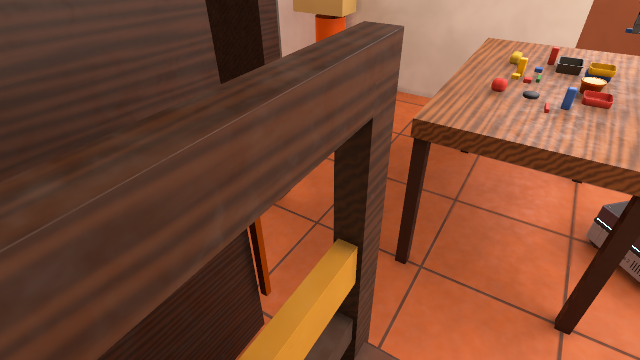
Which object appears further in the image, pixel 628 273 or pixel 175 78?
pixel 628 273

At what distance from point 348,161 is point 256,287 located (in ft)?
3.15

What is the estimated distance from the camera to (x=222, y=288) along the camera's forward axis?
1.17 m

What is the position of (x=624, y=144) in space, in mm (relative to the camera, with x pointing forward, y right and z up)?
(1184, 1005, 117)

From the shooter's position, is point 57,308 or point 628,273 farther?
point 628,273

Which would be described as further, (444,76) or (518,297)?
(444,76)

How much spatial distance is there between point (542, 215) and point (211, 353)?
192.0 cm

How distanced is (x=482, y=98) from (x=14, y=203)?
5.259ft

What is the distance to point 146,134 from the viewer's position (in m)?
0.24

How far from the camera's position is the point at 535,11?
8.874 ft

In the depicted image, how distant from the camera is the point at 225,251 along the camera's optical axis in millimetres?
1121

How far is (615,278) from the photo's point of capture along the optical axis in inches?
67.82

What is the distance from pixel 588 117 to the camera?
134.7cm

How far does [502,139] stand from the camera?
122.4 centimetres

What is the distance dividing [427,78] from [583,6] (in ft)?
4.07

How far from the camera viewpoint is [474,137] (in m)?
1.27

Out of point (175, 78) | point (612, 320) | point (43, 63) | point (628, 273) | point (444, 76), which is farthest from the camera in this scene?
point (444, 76)

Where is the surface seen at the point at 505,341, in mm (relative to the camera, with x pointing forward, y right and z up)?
(1476, 763, -664)

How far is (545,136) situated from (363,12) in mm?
2645

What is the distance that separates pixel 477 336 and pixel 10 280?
5.467 ft

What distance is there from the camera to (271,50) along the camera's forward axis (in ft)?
5.55

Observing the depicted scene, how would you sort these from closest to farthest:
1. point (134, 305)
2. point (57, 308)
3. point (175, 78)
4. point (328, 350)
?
point (57, 308)
point (134, 305)
point (328, 350)
point (175, 78)

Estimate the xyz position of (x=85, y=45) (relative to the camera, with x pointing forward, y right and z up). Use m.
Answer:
(0.611, -0.400, 0.229)
